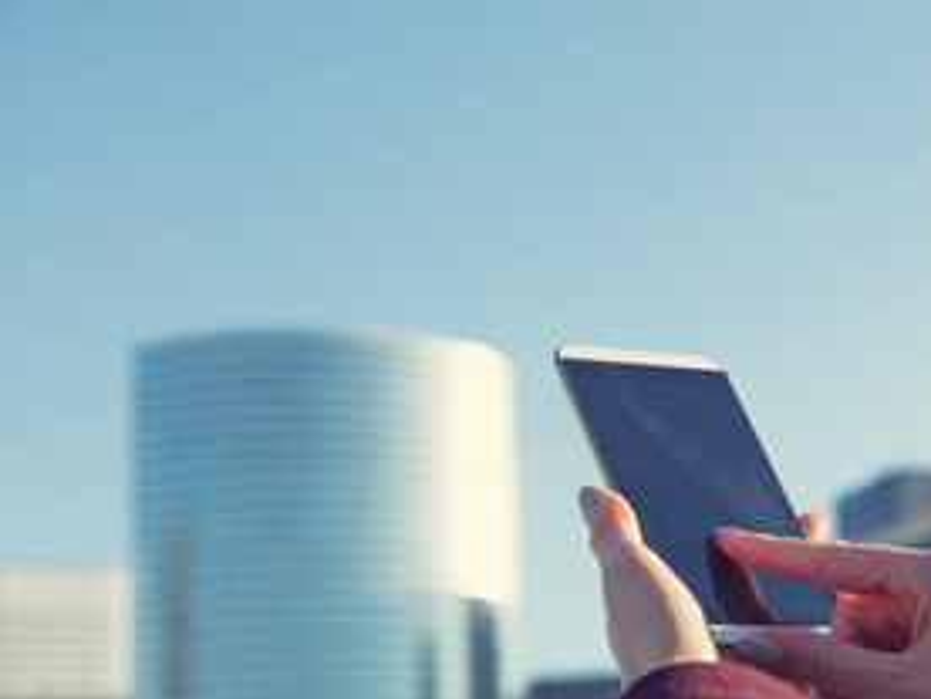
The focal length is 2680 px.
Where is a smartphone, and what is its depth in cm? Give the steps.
Position in the image: (689, 477)
Edge pixels: (605, 349), (787, 623)
Span in the image = sqrt((787 - 605)^2 + (623 - 349)^2) = 329 px
Real span ≈ 14.0 cm
Distance = focal length * real span / span in the image = 2680 * 14.0 / 329 = 114.0 cm
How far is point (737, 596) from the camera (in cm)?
106.6
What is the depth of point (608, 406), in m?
1.174
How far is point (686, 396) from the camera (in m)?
1.205
